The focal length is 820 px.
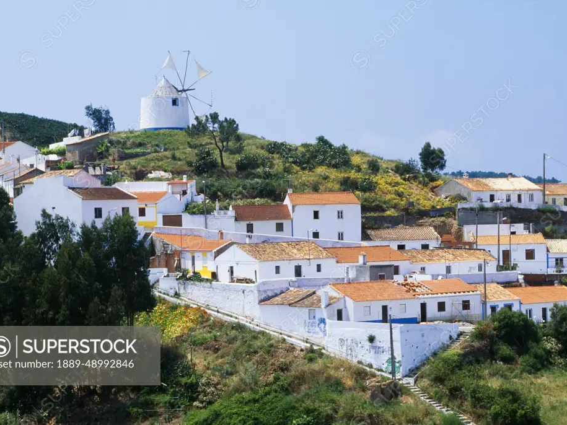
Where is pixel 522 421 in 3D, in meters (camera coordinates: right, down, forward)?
(7.87, 6.90, 26.90)

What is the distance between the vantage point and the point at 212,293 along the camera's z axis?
35706mm

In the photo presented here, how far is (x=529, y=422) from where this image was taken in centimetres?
2705

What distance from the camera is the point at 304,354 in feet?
100

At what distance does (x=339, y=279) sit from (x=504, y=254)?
1212 centimetres

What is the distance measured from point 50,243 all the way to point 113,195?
7.86 metres

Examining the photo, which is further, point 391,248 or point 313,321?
point 391,248

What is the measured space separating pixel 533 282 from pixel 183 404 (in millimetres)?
20709

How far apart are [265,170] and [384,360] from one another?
89.9 feet

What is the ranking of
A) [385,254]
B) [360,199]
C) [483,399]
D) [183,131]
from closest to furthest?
[483,399] → [385,254] → [360,199] → [183,131]

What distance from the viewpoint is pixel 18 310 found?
1157 inches

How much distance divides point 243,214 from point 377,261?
30.7ft

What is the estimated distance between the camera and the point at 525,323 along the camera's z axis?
32.9 meters

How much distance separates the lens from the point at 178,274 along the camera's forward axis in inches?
1490

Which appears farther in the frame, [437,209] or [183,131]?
[183,131]

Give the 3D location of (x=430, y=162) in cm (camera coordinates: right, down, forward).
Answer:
(1137, -389, 6296)

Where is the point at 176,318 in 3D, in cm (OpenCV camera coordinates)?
(-447, 441, 3423)

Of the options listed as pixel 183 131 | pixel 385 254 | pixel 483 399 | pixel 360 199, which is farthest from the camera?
pixel 183 131

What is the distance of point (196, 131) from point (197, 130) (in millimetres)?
164

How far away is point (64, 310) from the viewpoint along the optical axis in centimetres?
2862

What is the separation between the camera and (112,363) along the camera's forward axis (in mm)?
29720

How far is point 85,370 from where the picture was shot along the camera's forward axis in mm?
29279
